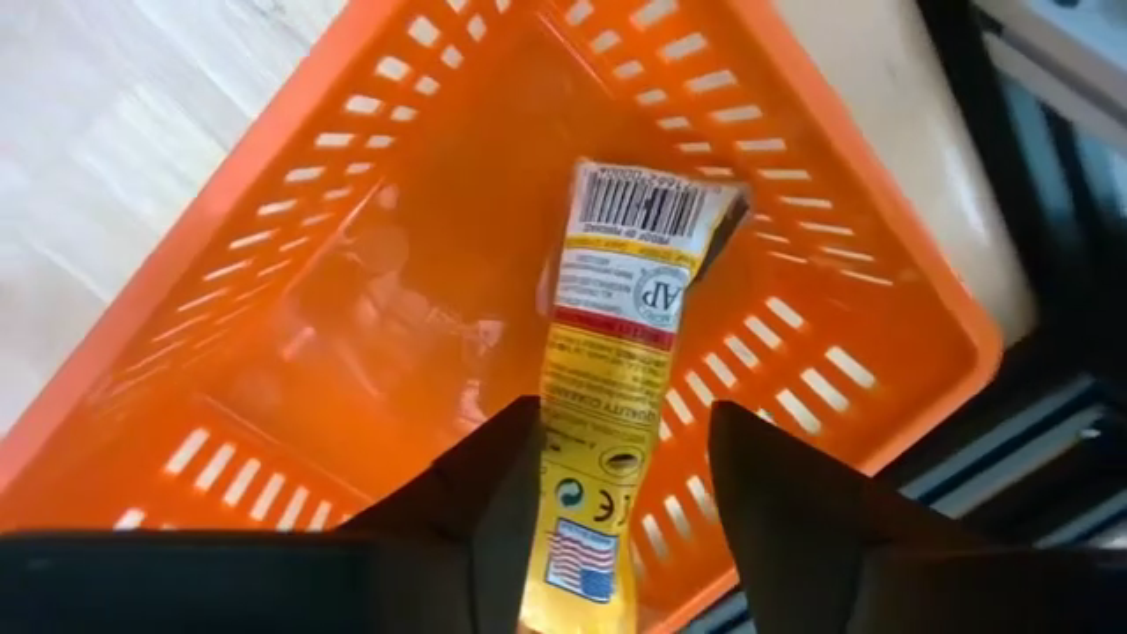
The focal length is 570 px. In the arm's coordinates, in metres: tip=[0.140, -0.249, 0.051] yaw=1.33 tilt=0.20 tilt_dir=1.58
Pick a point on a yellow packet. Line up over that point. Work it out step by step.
Yellow packet: pixel (620, 309)
Spot straight below the gripper: (620, 429)
Offset right in the picture ≈ -0.001 m
Offset up in the picture ≈ 0.025 m
Picture right, in the arm's axes = (cos(yaw), sin(yaw)) = (cos(1.33), sin(1.33)) = (0.238, 0.971)
Picture up, in the arm's axes = (-sin(yaw), cos(yaw)) = (-0.971, 0.238)
Move = offset right · picture right + offset up · picture up = -0.001 · (0.238, 0.971) + 0.025 · (-0.971, 0.238) = (-0.025, 0.005) m
New position = tip + move = (0.140, -0.249) + (-0.025, 0.005) = (0.115, -0.244) m
Length of the move = √((-0.025)² + 0.005²) = 0.025 m
Lined up before the move (within 0.02 m)? 0.025 ≥ 0.02, so no
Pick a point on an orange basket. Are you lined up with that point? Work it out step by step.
Orange basket: pixel (353, 265)
Spot straight below the gripper: (620, 429)
Offset right in the picture ≈ -0.056 m
Offset up in the picture ≈ 0.023 m
Picture right, in the arm's axes = (cos(yaw), sin(yaw)) = (cos(1.33), sin(1.33)) = (0.238, 0.971)
Picture up, in the arm's axes = (-sin(yaw), cos(yaw)) = (-0.971, 0.238)
Move = offset right · picture right + offset up · picture up = -0.056 · (0.238, 0.971) + 0.023 · (-0.971, 0.238) = (-0.036, -0.049) m
New position = tip + move = (0.140, -0.249) + (-0.036, -0.049) = (0.104, -0.298) m
Length of the move = √((-0.036)² + (-0.049)²) = 0.061 m
Lined up (within 0.02 m)? 0.061 ≥ 0.02, so no
